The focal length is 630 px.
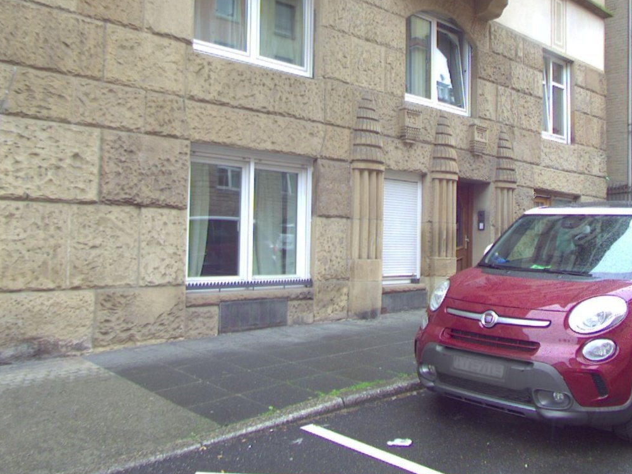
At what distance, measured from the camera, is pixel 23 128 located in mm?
5854

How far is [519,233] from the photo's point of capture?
5.95 metres

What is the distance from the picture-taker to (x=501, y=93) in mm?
11645

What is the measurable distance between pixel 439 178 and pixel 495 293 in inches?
229

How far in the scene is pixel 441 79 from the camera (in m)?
11.3

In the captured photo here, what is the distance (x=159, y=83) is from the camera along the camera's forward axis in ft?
22.4

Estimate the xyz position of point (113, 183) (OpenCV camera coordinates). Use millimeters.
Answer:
(-2125, -536, 6467)

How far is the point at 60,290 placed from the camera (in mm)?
6131

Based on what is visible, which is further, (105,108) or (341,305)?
(341,305)

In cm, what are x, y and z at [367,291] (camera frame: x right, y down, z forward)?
(72, 73, 891)

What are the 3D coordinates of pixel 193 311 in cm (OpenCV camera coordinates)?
(-142, 83, 722)

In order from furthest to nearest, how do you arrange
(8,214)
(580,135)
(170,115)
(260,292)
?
(580,135) → (260,292) → (170,115) → (8,214)

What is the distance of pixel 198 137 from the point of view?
7.20 m

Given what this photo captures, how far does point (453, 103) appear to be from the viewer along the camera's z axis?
10918mm

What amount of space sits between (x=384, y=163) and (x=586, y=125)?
6.95 metres

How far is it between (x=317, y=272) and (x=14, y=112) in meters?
4.27

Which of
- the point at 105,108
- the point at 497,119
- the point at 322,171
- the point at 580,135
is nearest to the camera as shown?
the point at 105,108

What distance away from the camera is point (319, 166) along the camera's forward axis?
27.9 ft

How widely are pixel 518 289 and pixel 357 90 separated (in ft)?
16.6

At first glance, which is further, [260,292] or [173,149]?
[260,292]

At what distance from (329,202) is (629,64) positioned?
1276 cm

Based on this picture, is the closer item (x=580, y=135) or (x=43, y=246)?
(x=43, y=246)

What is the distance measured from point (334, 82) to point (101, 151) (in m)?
3.55
